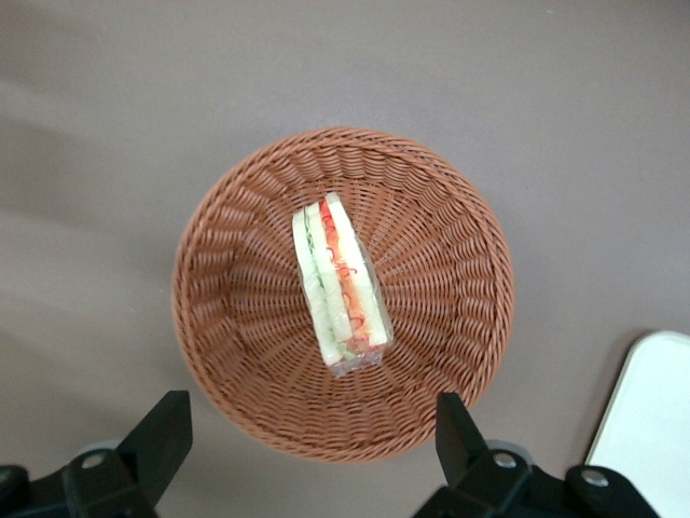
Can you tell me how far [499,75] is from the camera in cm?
38.5

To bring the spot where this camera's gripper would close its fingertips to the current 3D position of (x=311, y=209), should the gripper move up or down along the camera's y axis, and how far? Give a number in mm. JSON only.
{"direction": "up", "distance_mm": 100}

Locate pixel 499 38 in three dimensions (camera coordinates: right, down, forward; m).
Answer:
(0.139, -0.207, 0.381)

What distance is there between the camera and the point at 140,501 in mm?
84

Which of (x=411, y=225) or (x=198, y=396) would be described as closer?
(x=411, y=225)

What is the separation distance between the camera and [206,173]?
394mm

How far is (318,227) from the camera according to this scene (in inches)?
13.66

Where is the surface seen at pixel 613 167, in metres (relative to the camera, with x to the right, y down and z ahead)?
(0.254, -0.093, 0.397)

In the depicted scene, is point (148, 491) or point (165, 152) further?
point (165, 152)

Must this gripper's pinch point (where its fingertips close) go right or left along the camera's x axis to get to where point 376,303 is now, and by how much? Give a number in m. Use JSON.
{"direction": "right", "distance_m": 0.033}

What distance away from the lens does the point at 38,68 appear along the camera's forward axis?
0.38 meters

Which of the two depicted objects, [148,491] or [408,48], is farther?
[408,48]

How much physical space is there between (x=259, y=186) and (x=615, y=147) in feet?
1.10

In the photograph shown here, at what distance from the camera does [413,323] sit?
39.9cm

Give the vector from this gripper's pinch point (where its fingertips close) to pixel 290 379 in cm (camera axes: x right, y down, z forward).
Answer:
(-4.4, 6.0, 24.6)

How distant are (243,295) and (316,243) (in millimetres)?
107

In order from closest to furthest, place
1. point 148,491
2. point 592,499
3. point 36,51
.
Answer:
point 592,499 → point 148,491 → point 36,51

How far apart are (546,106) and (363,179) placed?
18.5cm

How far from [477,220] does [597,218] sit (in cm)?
15.0

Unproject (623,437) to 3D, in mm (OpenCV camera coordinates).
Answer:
(286, 179, 431)

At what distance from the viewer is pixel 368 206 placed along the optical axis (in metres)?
0.38

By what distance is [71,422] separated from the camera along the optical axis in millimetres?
424

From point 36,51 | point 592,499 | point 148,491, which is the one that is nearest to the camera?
point 592,499

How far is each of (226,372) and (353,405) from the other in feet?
0.41

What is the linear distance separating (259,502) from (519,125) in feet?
1.51

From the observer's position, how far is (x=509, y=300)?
353mm

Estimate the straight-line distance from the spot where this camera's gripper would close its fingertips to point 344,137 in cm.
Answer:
23.1
